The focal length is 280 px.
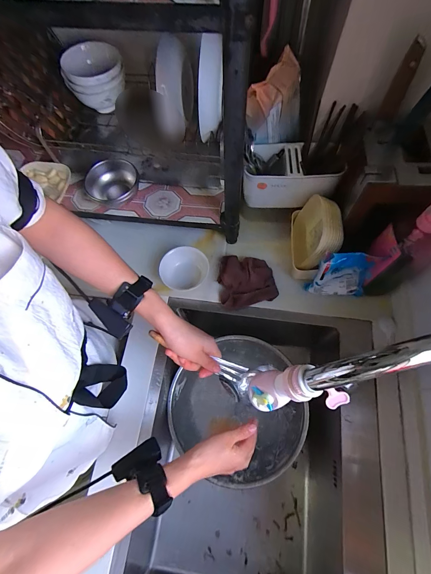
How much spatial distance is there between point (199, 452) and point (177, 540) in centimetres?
43.6

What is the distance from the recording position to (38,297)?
0.928 ft

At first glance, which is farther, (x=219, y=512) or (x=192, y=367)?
(x=219, y=512)

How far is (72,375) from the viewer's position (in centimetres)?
33.1

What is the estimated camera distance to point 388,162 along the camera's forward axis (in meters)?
0.489

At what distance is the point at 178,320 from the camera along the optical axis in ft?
1.381

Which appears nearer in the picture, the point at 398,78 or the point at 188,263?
the point at 398,78

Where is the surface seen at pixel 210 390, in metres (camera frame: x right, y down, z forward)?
(-0.011, 0.243, 0.665)

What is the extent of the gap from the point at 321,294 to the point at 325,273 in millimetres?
84

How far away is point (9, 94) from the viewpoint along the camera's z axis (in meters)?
0.595

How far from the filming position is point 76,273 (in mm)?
399

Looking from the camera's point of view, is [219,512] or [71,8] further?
[219,512]

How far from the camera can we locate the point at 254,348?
68.6 centimetres

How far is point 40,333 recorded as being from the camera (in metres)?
0.289

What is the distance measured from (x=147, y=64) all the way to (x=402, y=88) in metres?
0.555

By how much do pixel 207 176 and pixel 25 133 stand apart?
0.422 m

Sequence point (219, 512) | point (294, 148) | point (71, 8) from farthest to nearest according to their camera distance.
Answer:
point (219, 512), point (294, 148), point (71, 8)

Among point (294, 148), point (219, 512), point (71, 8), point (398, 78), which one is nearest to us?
point (71, 8)

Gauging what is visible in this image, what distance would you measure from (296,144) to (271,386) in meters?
0.503

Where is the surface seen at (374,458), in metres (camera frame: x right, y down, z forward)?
(0.399, 0.432, 0.709)

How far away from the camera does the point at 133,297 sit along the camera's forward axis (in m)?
0.406

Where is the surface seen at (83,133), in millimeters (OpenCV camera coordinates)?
(-341, -396, 729)

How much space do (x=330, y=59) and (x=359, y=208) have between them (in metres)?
0.332
